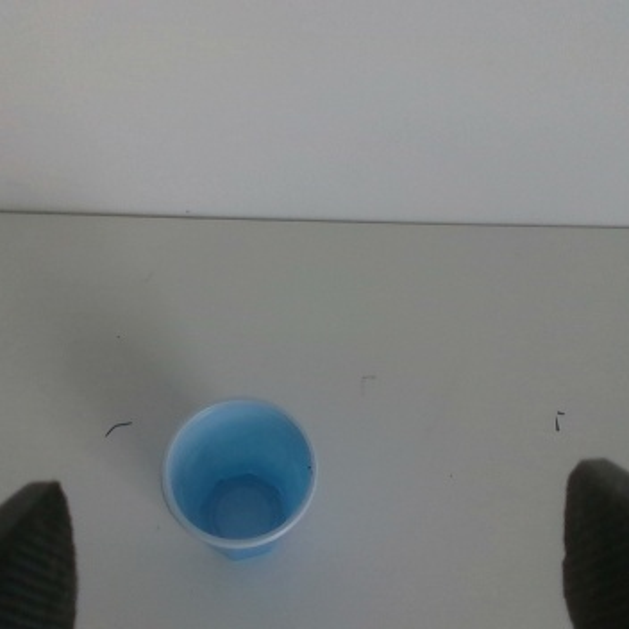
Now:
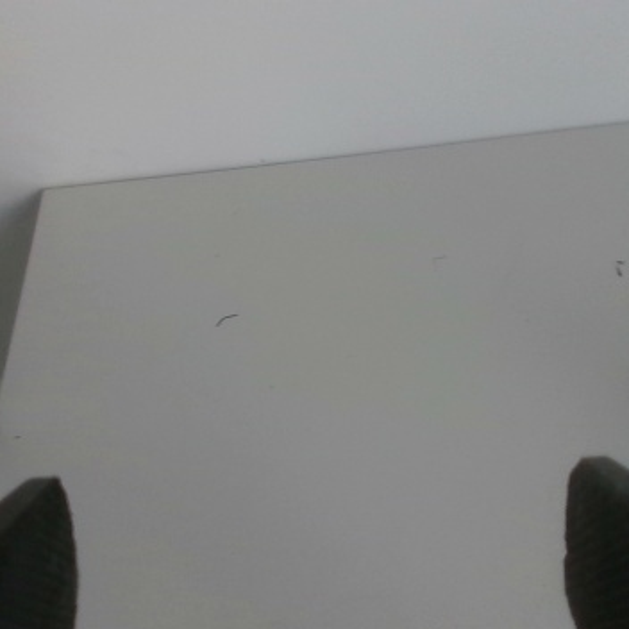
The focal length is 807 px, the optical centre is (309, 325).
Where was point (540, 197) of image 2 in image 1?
[488, 310]
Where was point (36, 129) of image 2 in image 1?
out of view
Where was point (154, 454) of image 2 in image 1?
hidden
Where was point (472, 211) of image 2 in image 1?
[412, 318]
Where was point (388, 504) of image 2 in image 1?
out of view
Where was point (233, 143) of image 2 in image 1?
[151, 193]
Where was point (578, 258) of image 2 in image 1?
[516, 400]
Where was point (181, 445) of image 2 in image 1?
hidden
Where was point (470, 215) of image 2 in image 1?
[409, 323]
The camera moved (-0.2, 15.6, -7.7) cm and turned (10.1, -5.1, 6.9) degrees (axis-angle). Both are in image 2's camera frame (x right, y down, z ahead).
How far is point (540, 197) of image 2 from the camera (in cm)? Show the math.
Same point in image 1: (488, 310)
Lens distortion: small
Corrected for the turn = (488, 310) rotated by (-10.1, 5.1, -6.9) degrees = (573, 428)
Shift in y = 428 - 197 = 231 px
Pixels from centre = 428 - 325 = 103 px
Depth = (focal length × move down - pixels from centre × move ahead) / shift = (807 × 15.6 - 103 × (-7.7)) / 231 = (12589.2 - (-793.1)) / 231 = 13382.3 / 231 = 57.9 cm
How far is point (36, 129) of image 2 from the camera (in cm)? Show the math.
Same point in image 1: out of view, so can't triangulate
Estimated depth ≈ 59.6 cm
